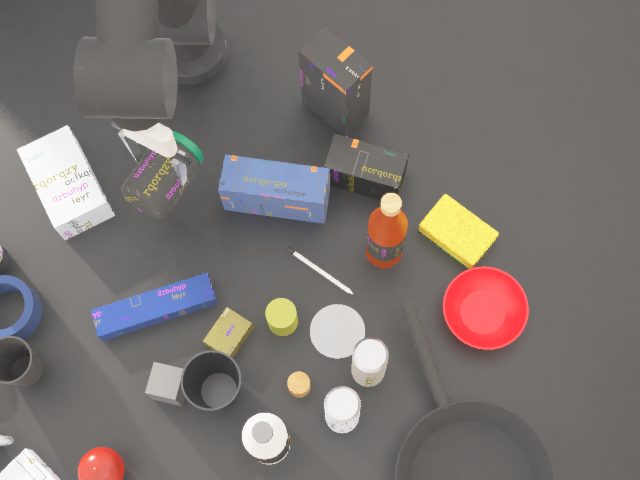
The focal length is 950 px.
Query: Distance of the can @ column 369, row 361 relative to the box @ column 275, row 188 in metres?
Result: About 0.32 metres, straight-line.
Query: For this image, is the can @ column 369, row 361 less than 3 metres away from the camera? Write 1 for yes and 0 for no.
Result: 1
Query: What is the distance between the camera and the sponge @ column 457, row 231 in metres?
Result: Its depth is about 1.55 metres.
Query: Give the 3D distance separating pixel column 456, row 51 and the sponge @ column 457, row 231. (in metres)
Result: Approximately 0.35 metres.
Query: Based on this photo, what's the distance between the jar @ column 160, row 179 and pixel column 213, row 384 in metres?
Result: About 0.34 metres apart.
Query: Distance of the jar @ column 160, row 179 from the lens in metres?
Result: 1.43 metres from the camera.
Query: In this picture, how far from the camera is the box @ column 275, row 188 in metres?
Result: It's about 1.51 metres away.
